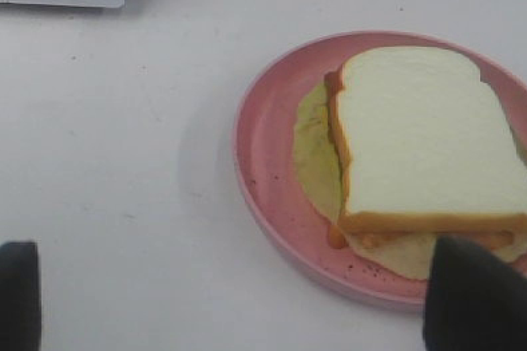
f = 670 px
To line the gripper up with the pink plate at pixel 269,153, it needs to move 3 cm right.
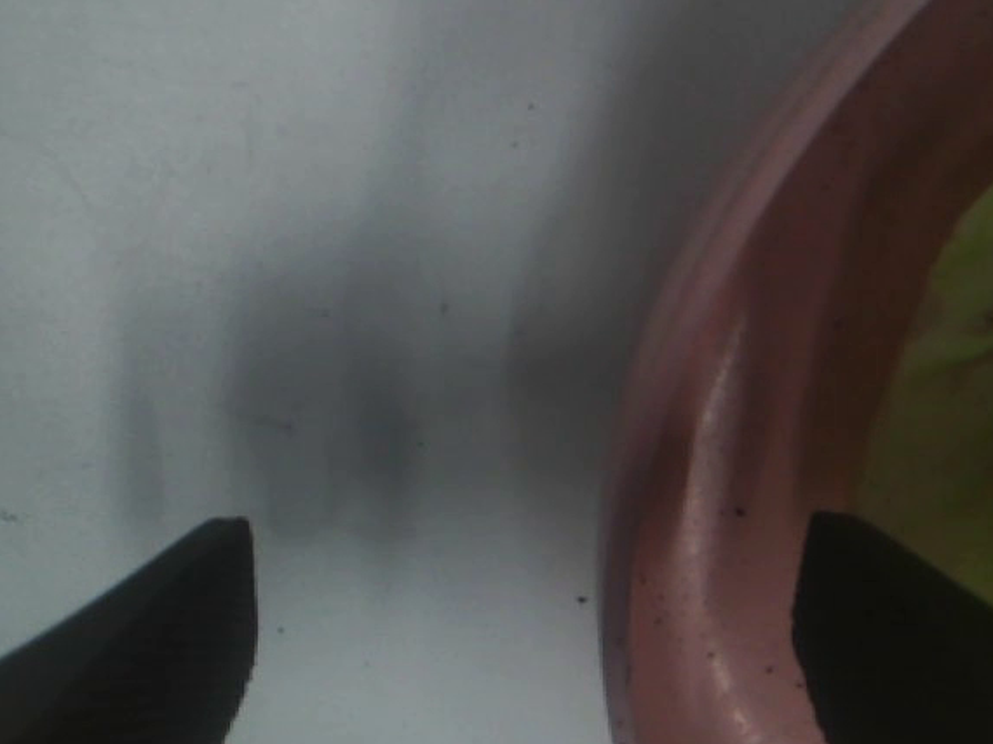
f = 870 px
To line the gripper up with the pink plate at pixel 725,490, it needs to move 3 cm right.
